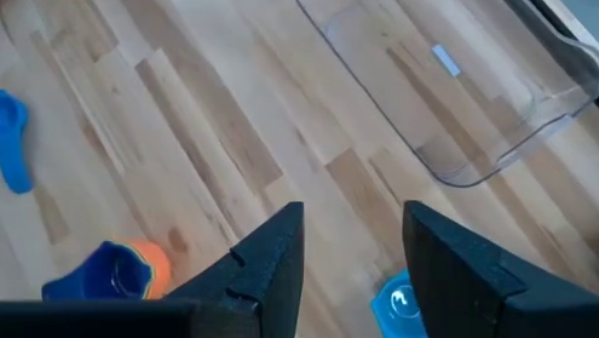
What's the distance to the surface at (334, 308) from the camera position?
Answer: 43.9 centimeters.
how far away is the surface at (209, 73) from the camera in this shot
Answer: 48.9 centimeters.
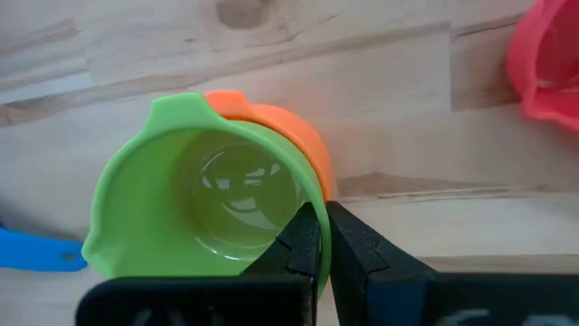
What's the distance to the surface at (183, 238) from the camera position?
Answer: 13.4 centimeters.
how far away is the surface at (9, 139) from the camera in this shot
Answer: 21.5 centimeters.
